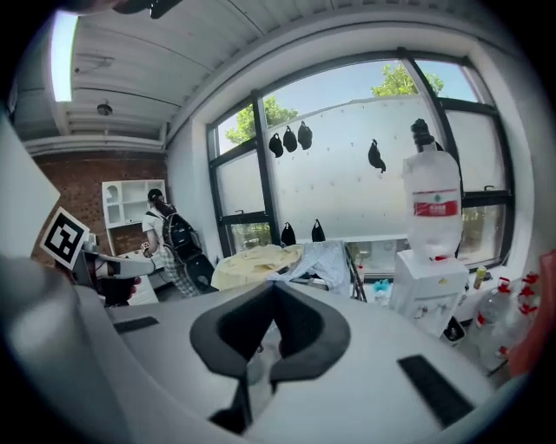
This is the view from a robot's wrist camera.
### 2 m: is the surface at column 294, row 142 farther than that from the camera? Write 1 for yes and 0 for no.
0

### Distance from camera: which is greater, the surface at column 264, row 229 or the surface at column 362, row 232?
the surface at column 264, row 229

### what depth is the surface at column 370, row 194 at
0.934 m

### Could you estimate how far the surface at column 215, row 140 is from the camera?
1.732 m

